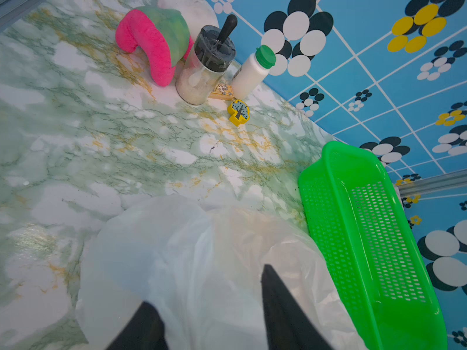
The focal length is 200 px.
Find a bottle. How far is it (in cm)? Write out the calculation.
Location: (253, 71)
Opposite edges: (242, 64), (262, 80)
Apparent span = √((262 - 242)² + (80 - 64)²) = 26 px
Real span ≈ 4.9 cm
Depth = focal length × real span / apparent span = 200 × 4.9 / 26 = 37.7 cm
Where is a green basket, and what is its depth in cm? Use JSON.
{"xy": [360, 232], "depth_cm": 51.2}
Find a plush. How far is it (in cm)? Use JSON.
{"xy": [152, 28], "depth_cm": 29.3}
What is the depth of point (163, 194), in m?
0.290
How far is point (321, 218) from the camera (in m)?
0.385
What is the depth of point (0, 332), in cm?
17.4
